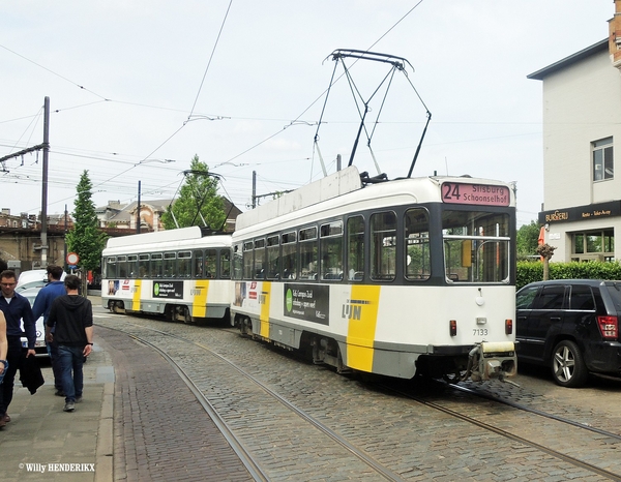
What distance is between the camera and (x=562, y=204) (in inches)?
989

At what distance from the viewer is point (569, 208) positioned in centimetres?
2444

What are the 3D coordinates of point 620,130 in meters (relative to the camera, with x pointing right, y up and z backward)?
(10.57, 3.76, -22.17)

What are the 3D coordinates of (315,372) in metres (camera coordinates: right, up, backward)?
(0.08, -2.23, -11.00)

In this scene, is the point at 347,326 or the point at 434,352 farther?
the point at 347,326

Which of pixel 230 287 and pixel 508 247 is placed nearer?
pixel 508 247

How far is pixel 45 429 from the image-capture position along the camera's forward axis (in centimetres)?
678

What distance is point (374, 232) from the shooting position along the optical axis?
885cm

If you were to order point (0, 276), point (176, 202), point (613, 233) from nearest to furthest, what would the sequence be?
point (0, 276) → point (613, 233) → point (176, 202)

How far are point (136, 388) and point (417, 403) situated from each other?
4.21 m

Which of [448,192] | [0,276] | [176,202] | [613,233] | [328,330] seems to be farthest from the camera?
[176,202]

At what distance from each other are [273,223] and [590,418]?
301 inches

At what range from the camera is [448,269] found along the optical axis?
8.12 m

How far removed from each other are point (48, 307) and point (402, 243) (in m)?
5.02

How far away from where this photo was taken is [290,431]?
691 centimetres

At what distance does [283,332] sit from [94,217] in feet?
148

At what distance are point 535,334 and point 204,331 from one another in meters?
11.1

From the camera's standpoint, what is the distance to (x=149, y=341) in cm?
1633

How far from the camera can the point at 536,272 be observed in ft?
67.6

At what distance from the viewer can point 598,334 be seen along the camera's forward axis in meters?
9.07

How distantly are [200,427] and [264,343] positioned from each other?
8472mm

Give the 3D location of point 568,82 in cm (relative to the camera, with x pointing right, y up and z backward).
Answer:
(984, 605, -2477)

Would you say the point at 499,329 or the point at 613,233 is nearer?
the point at 499,329
